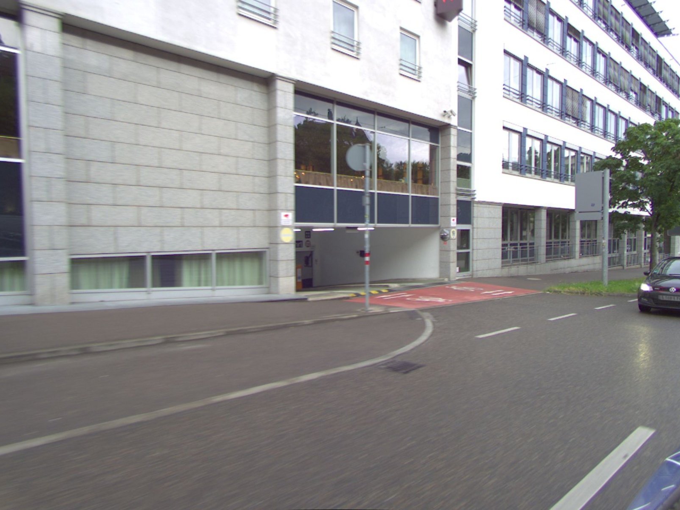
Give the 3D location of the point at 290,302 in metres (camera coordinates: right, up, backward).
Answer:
(-1.24, -1.14, -10.49)

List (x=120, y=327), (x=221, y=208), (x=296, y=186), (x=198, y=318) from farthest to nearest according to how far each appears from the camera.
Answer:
(x=296, y=186)
(x=221, y=208)
(x=198, y=318)
(x=120, y=327)

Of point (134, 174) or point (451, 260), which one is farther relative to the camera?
point (451, 260)

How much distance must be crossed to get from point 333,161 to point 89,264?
777 centimetres

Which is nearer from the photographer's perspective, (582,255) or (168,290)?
(168,290)

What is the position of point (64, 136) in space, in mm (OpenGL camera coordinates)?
(-5897, 2452, -9029)

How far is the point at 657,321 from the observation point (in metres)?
9.03

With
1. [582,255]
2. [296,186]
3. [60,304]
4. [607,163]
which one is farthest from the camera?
[582,255]

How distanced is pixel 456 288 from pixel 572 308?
4206 mm

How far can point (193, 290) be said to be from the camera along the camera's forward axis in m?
11.0

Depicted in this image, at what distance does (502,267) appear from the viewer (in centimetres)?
2035

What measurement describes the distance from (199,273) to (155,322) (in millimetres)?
4685

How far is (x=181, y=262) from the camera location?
11.2 metres

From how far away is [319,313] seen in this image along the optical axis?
29.2 feet

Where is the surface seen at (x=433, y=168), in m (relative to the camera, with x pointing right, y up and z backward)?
(4.03, 3.62, -18.18)

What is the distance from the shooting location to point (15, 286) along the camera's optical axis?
8.79 metres

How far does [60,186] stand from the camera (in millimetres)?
8577

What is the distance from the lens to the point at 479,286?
15571 millimetres

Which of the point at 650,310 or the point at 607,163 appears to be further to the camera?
the point at 607,163

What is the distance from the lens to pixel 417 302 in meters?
11.3

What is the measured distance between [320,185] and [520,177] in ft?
41.1

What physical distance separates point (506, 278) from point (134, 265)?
49.6 feet

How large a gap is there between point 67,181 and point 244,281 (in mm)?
5106
